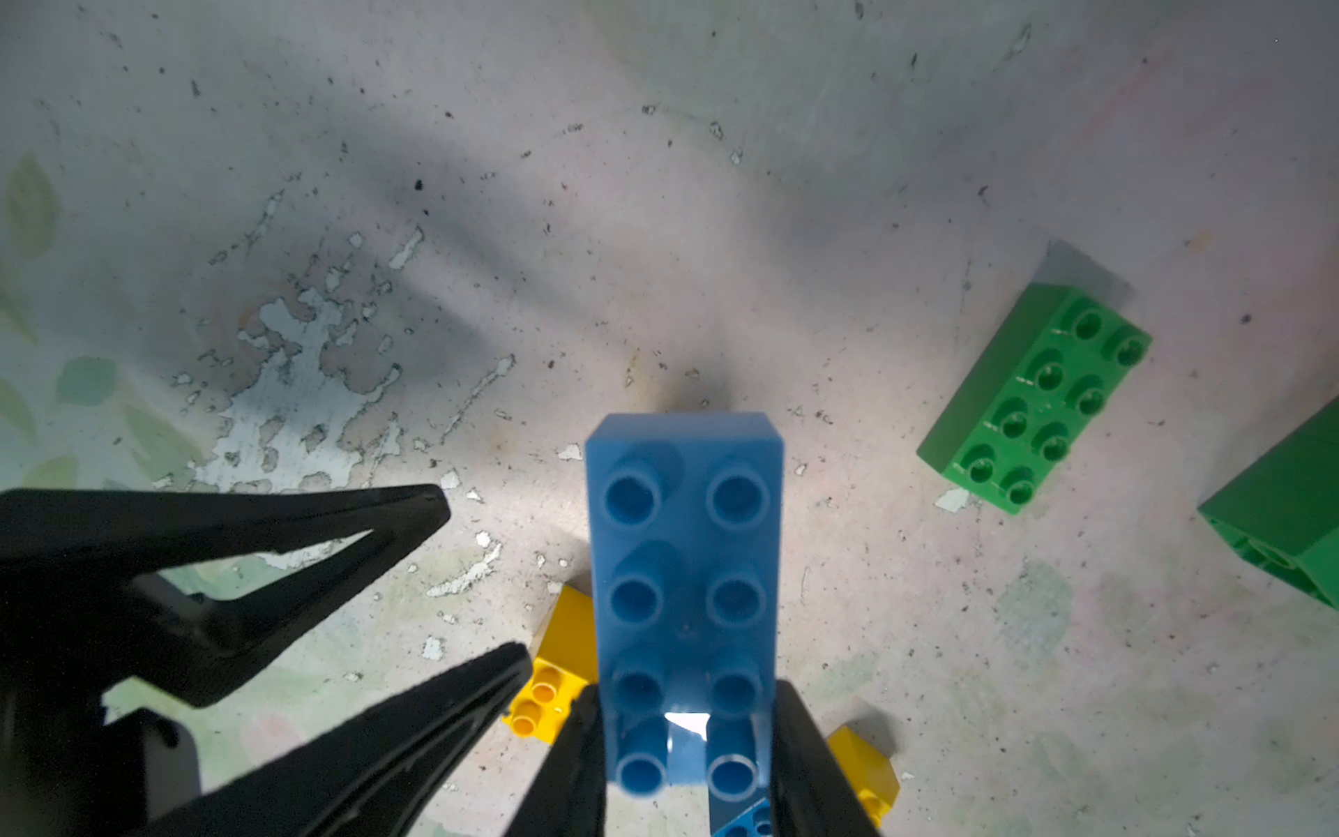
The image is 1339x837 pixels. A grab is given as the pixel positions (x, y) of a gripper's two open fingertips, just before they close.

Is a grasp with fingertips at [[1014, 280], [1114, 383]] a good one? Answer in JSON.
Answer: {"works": true}

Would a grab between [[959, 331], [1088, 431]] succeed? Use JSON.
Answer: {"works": true}

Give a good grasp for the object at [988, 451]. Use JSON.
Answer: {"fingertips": [[900, 361], [1141, 411]]}

